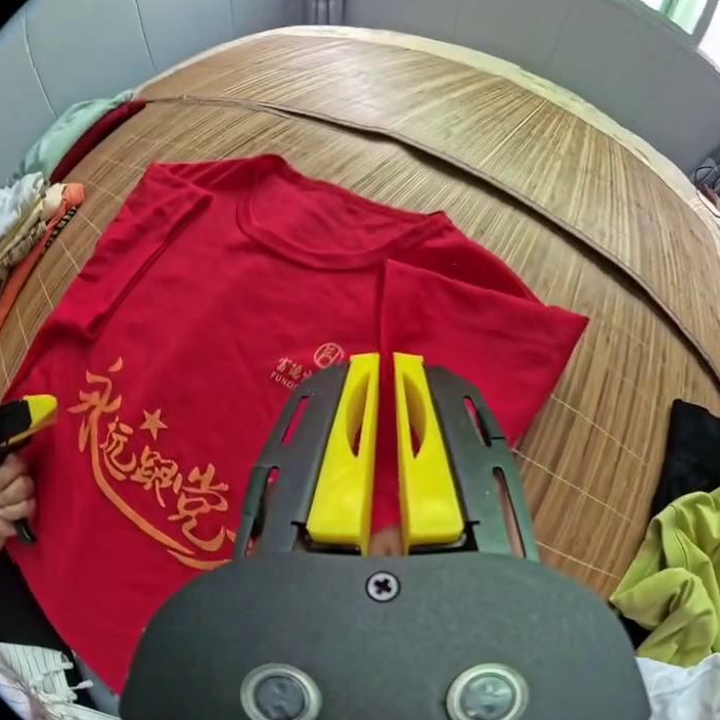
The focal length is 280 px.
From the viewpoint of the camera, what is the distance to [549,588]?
36 millimetres

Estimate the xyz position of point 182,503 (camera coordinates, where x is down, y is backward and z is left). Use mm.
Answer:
(115, -192, 149)

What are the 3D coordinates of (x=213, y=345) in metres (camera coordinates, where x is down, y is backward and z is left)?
(-0.014, -0.235, 0.130)

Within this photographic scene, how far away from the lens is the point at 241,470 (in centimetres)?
20.3

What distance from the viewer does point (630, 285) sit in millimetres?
270

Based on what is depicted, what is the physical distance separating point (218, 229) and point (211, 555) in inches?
12.55

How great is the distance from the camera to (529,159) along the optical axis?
0.34m

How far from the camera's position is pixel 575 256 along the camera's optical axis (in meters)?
0.28

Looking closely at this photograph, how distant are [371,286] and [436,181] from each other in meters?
0.19

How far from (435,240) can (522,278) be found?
10.6 centimetres

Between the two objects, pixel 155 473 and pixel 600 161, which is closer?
pixel 155 473

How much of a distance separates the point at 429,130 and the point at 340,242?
283 millimetres

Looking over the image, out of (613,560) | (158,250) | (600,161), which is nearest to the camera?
(613,560)

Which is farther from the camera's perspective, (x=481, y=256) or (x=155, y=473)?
(x=481, y=256)

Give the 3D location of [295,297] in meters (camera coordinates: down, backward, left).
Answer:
(-0.057, -0.252, 0.059)

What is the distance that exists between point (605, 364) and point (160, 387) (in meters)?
0.45

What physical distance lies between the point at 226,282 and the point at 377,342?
15.7cm

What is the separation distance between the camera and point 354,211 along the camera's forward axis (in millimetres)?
286

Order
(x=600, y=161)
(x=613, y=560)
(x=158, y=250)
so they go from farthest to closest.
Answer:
1. (x=600, y=161)
2. (x=158, y=250)
3. (x=613, y=560)

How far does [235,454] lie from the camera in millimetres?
208

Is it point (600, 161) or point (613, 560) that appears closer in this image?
point (613, 560)

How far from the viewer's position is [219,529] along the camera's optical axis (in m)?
0.19

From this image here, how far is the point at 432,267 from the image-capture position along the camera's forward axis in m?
0.26
